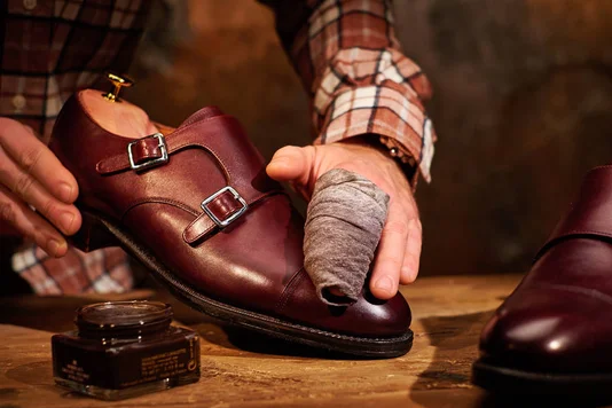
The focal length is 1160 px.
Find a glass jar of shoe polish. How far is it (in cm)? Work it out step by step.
Location: (125, 351)
Edges: (53, 354), (198, 347)
Apparent size = √((198 - 53)² + (354 - 347)²) = 145 px
Physical size ≈ 8.7 cm
Distance = focal length × physical size / apparent size = 1160 × 8.7 / 145 = 69.6 cm
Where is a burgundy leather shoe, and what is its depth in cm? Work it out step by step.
Location: (214, 230)
Edges: (60, 120), (400, 354)
Apparent size = √((400 - 60)² + (354 - 120)²) = 413 px
Physical size ≈ 28.8 cm
Distance = focal length × physical size / apparent size = 1160 × 28.8 / 413 = 80.9 cm
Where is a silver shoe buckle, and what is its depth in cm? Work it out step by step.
Location: (233, 214)
Edges: (205, 213), (245, 201)
Apparent size = √((245 - 205)² + (213 - 201)²) = 42 px
Physical size ≈ 2.9 cm
Distance = focal length × physical size / apparent size = 1160 × 2.9 / 42 = 80.1 cm
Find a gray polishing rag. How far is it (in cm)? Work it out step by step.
Location: (343, 234)
Edges: (332, 304), (351, 172)
Apparent size = √((351 - 332)² + (304 - 172)²) = 133 px
Physical size ≈ 8.7 cm
Distance = focal length × physical size / apparent size = 1160 × 8.7 / 133 = 75.9 cm
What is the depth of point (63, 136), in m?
0.859
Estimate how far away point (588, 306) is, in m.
0.659
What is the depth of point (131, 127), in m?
0.903
